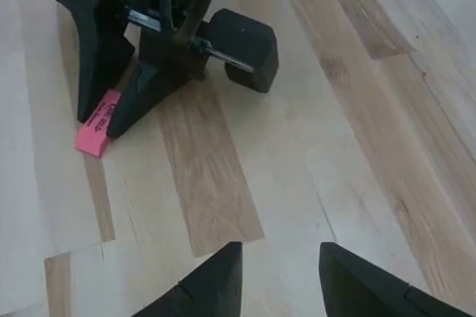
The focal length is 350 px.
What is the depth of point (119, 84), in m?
0.26
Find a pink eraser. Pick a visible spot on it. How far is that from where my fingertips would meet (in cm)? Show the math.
Where the fingertips would meet: pixel (282, 253), depth ≈ 10.9 cm
Pink eraser: pixel (92, 140), depth ≈ 23.9 cm
Ahead = object depth - fingertip depth = 23.9 - 10.9 = 13.0 cm
Right of the fingertips ≈ -11.8 cm
Down from the fingertips ≈ -5.5 cm
Total distance = √(ahead² + right² + down²) = √(13.0² + (-11.8)² + (-5.5)²) = 18.4 cm
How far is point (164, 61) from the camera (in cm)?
22.2
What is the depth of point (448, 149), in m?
0.25
